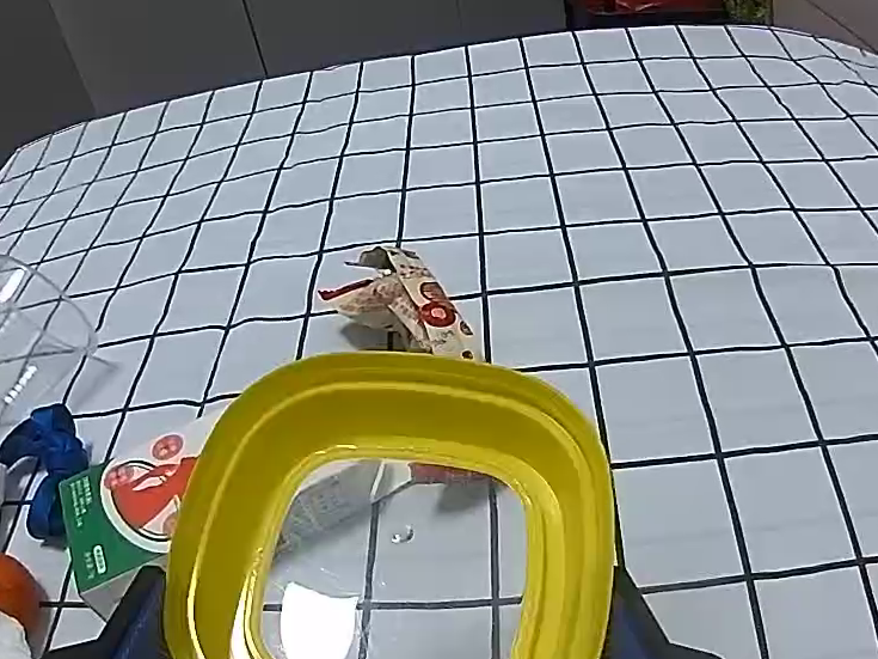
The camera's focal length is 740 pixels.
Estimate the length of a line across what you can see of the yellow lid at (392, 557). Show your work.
Actual size ≈ 7.1 cm
Opposite edges: (176, 529), (611, 586)
Size in pixels = √((611 - 176)² + (586 - 529)²) = 439 px
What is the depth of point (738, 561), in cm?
20.1
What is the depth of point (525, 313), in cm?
29.4
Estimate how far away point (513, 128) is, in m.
0.404
